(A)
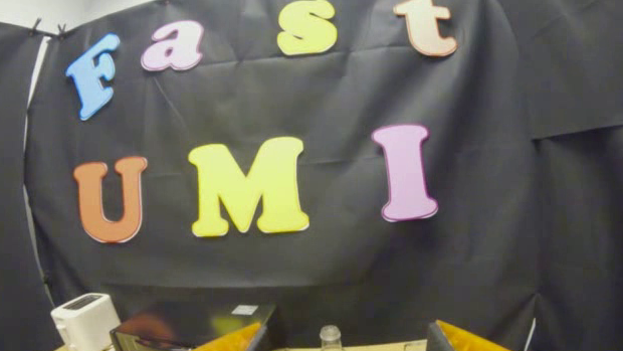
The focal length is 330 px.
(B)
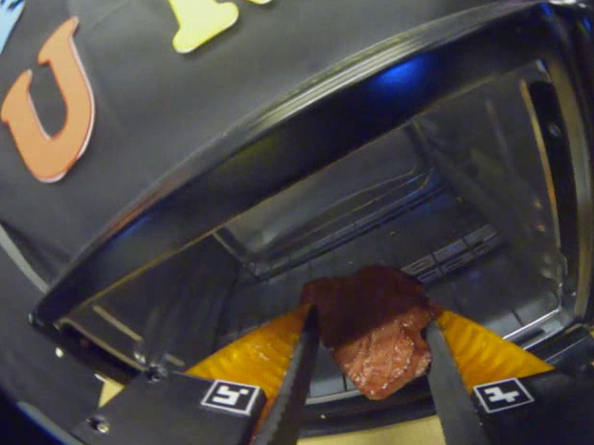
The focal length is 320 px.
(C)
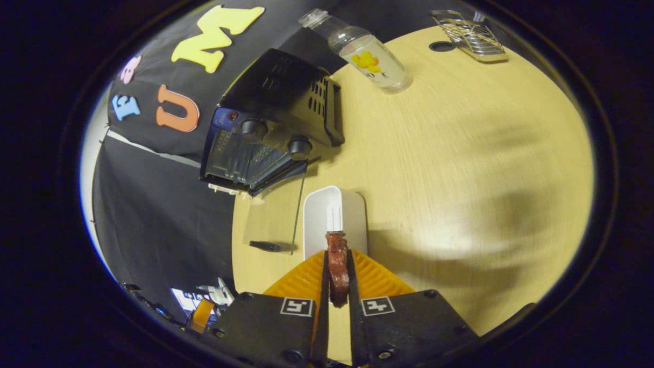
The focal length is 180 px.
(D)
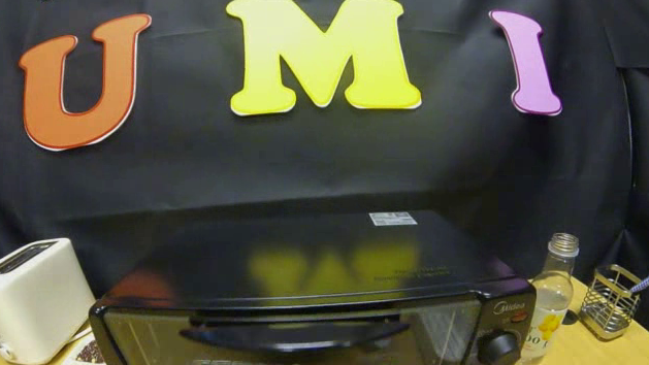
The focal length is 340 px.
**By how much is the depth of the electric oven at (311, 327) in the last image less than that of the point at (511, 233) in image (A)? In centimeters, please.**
62.5 cm.

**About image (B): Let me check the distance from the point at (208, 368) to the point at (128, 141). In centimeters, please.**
47.7 cm.

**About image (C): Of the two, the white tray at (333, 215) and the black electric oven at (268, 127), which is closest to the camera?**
The black electric oven.

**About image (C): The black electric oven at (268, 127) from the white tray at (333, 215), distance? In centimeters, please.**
15.4 cm.

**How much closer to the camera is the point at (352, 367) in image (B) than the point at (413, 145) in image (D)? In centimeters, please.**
42.2 cm.

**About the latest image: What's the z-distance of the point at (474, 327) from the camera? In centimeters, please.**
17.9 cm.

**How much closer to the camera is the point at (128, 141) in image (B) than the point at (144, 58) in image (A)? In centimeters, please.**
52.7 cm.

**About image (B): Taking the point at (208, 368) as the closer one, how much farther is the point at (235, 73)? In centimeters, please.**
29.0 cm.

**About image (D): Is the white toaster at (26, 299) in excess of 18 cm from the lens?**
Yes.

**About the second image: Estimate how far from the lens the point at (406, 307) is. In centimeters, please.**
12.9 cm.

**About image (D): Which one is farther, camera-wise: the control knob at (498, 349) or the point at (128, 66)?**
The point at (128, 66).

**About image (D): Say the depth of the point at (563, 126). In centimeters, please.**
58.0 cm.

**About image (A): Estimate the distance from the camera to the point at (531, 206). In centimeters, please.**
79.3 cm.

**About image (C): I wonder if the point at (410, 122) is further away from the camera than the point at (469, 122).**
Yes.

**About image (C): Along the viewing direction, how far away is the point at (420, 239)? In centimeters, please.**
14.0 cm.

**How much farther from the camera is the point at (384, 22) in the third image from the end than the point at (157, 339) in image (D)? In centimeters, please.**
16.1 cm.

